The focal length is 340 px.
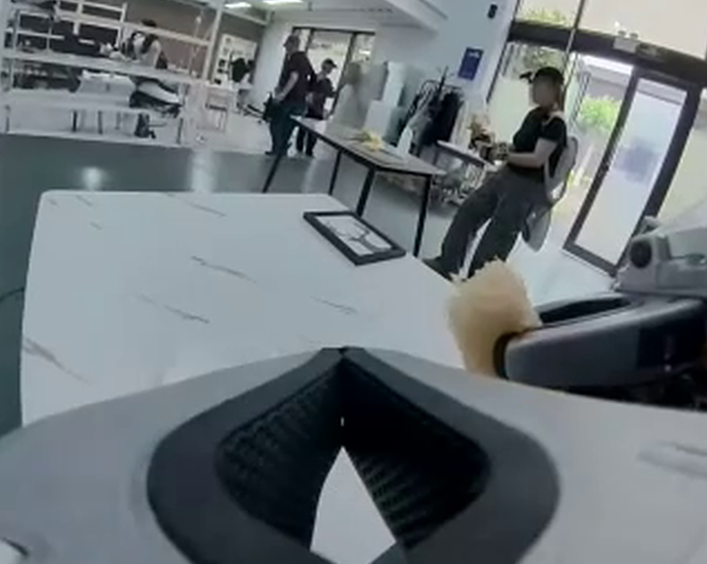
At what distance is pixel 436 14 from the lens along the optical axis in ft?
12.846

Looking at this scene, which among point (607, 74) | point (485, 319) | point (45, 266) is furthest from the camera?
point (607, 74)

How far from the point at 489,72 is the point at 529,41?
2.453ft

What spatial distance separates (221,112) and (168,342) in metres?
5.704

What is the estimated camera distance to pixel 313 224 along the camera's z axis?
2.463 ft

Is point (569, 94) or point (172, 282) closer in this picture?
point (172, 282)

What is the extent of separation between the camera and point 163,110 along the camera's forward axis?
278.7cm

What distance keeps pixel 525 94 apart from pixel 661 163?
2014mm

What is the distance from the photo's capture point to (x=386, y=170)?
5.727 feet

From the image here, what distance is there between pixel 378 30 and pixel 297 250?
604.1 centimetres

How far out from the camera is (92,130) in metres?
3.172

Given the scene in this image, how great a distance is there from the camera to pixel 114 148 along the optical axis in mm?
3019

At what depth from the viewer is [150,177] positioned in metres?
2.756

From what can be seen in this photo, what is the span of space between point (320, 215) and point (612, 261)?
172.37 inches

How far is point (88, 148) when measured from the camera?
2.779 m

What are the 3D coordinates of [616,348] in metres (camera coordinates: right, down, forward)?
(0.115, 0.036, 0.133)

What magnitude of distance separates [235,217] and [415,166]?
156.3 centimetres

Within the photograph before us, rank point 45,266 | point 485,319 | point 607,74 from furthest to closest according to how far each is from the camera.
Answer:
point 607,74 → point 45,266 → point 485,319

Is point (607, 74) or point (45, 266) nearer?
point (45, 266)

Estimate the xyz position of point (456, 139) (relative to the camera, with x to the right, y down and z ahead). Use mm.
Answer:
(1445, -1914, 4231)

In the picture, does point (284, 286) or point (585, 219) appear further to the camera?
point (585, 219)

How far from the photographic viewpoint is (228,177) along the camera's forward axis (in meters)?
3.302

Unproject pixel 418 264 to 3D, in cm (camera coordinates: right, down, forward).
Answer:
(14.4, -3.7, 75.5)
